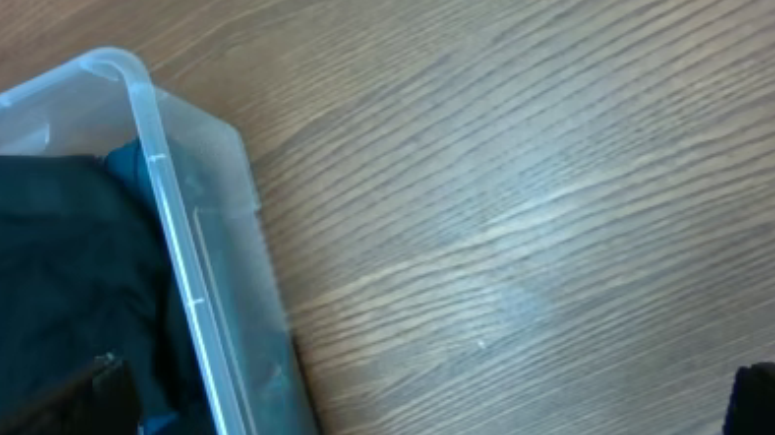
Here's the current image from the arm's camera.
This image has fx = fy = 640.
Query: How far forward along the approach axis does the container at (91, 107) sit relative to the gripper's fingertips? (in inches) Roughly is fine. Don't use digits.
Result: twelve inches
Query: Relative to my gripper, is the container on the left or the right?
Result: left
